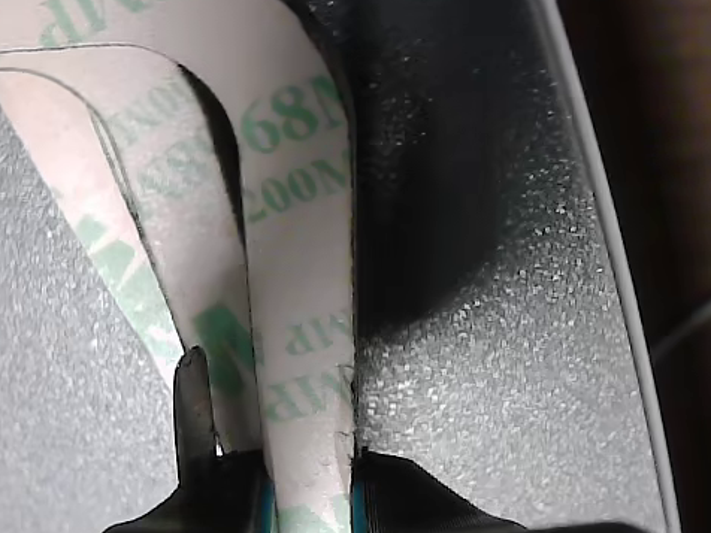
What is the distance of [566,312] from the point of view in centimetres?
13.7

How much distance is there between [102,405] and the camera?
0.495 ft

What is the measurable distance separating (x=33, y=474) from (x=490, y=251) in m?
0.085

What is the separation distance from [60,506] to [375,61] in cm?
9.5

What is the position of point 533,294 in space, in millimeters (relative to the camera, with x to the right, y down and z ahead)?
(24, 4, 136)

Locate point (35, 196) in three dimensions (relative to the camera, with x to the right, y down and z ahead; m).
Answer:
(-0.043, -0.009, 0.131)

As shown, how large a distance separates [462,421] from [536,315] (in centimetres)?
2.1

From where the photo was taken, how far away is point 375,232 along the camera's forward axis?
13.2 cm

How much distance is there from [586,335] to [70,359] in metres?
0.074

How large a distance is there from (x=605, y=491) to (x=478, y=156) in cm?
6.3

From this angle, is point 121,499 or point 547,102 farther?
point 121,499

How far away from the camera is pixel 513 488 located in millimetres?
156

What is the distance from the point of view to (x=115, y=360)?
14.6cm

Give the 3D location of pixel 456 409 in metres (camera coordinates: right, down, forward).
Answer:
(0.014, 0.021, 0.148)

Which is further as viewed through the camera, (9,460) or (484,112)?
(9,460)

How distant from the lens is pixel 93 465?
15.8cm

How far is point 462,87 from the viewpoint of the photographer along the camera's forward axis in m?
0.120

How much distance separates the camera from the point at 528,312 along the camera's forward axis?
5.42 inches

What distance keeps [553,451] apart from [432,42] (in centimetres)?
6.7

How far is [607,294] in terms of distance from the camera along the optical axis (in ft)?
0.445
